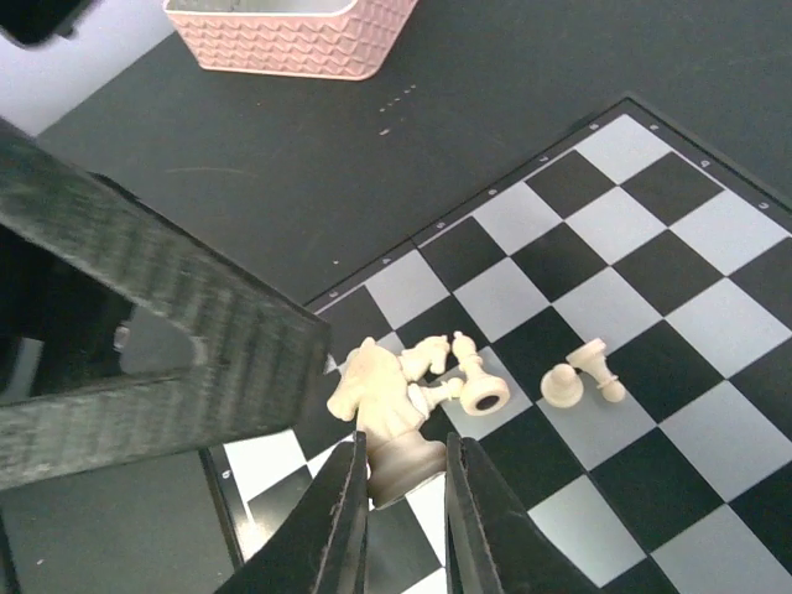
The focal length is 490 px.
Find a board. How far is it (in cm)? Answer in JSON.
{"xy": [625, 238], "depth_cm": 21.7}
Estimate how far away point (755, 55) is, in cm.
26.1
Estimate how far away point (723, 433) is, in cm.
17.3
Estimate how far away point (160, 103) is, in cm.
40.0
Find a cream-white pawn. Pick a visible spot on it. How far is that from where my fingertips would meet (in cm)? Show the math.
Where the fingertips would meet: at (405, 467), depth ~ 9.6 cm
Cream-white pawn: at (589, 358), depth ~ 18.5 cm
Forward = object depth - fingertip depth = 18.5 - 9.6 = 8.9 cm
Right of the fingertips ~ 7.3 cm
Down from the fingertips ~ -1.0 cm
Total distance = sqrt(forward**2 + right**2 + down**2) = sqrt(8.9**2 + 7.3**2 + (-1.0)**2) = 11.6 cm
